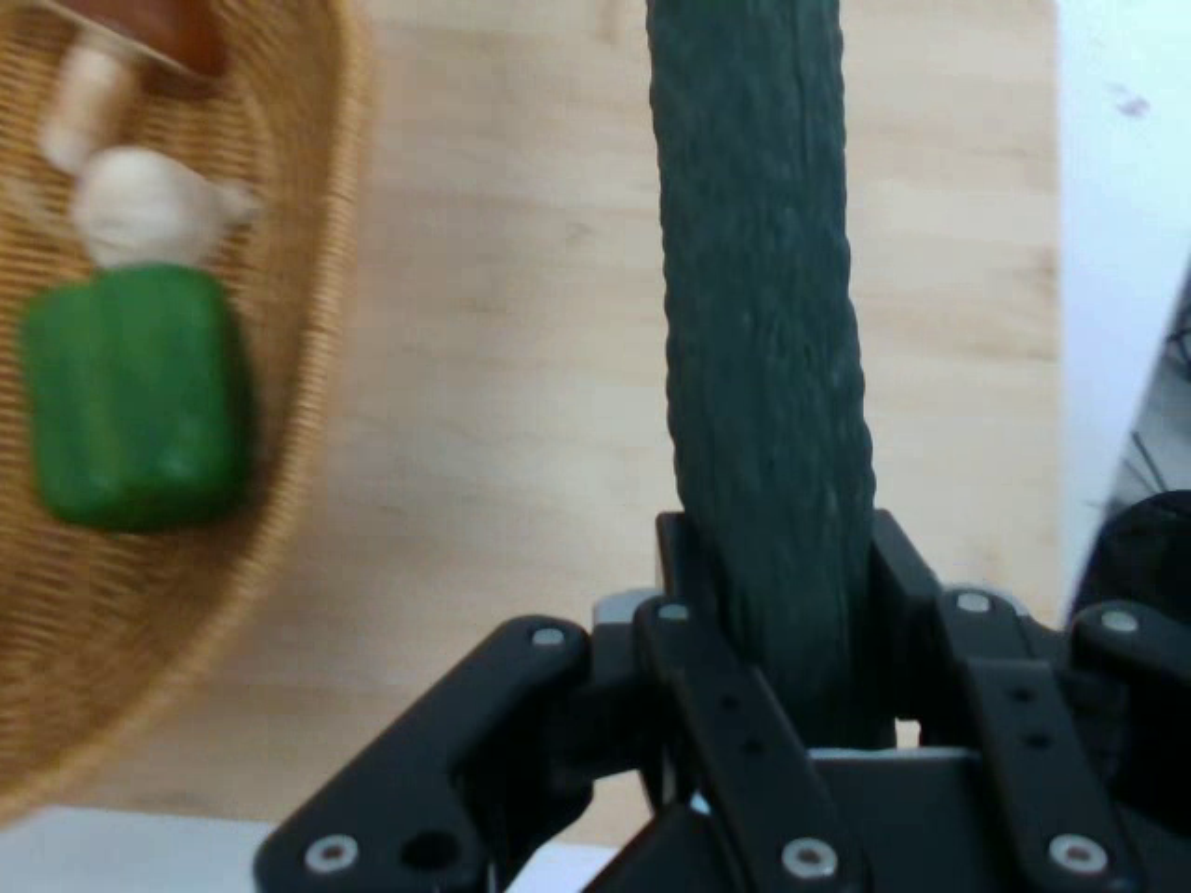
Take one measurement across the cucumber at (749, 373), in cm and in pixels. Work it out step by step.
Actual size ≈ 3.0 cm
Opposite edges: (666, 380), (861, 365)
Apparent size = √((861 - 666)² + (380 - 365)²) = 196 px
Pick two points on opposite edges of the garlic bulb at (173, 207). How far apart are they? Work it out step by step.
Actual size ≈ 6.0 cm
Opposite edges: (73, 206), (248, 209)
Apparent size = √((248 - 73)² + (209 - 206)²) = 175 px
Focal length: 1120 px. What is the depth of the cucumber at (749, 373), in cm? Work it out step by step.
Depth = focal length · actual size / apparent size = 1120 · 3.0 / 196 = 17.1 cm
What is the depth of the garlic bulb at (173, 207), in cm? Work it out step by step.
Depth = focal length · actual size / apparent size = 1120 · 6.0 / 175 = 38.4 cm
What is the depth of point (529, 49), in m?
0.461
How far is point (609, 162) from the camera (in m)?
0.450
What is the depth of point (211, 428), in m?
0.351
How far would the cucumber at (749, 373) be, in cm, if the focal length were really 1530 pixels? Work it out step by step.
Depth = focal length · actual size / apparent size = 1530 · 3.0 / 196 = 23.4 cm
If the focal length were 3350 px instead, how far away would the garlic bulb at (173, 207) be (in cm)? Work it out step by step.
Depth = focal length · actual size / apparent size = 3350 · 6.0 / 175 = 114.9 cm
